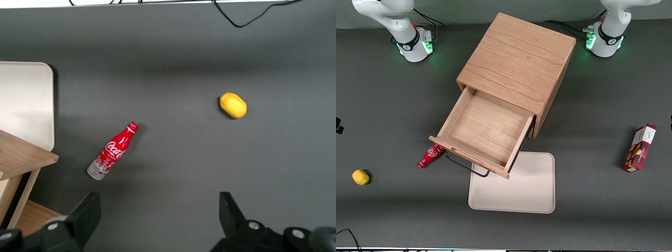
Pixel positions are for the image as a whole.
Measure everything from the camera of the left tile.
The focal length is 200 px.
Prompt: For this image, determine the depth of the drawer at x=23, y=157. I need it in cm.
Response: 36.8 cm

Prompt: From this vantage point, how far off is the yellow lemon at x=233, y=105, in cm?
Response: 55.1 cm

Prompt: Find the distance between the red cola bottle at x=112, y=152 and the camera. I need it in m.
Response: 0.557 m

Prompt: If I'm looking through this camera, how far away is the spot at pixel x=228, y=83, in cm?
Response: 58.9 cm

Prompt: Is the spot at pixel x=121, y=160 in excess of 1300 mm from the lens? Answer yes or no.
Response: no

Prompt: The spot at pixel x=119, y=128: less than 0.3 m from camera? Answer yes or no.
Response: no

